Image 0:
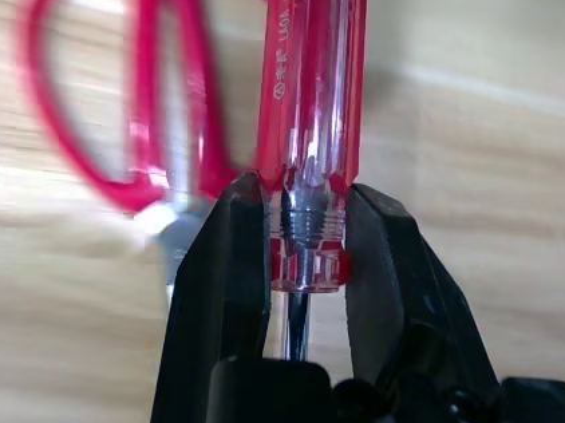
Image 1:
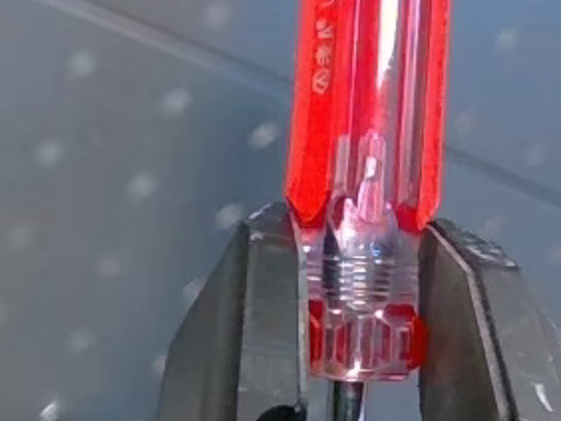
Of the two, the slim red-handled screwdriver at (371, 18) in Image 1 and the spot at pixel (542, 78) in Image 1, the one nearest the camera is the slim red-handled screwdriver at (371, 18) in Image 1.
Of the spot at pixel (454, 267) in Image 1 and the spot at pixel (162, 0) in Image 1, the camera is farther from the spot at pixel (162, 0) in Image 1.
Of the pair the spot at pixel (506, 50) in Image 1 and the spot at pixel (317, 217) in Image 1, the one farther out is the spot at pixel (506, 50) in Image 1.
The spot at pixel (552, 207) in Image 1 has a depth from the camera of 9.0 in.
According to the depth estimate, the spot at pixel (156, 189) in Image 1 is 8.2 in from the camera.
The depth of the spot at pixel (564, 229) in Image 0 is 7.8 in.
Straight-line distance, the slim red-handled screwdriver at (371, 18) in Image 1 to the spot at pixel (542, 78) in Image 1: 4.4 in.
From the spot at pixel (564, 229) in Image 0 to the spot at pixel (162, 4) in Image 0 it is 6.5 in.
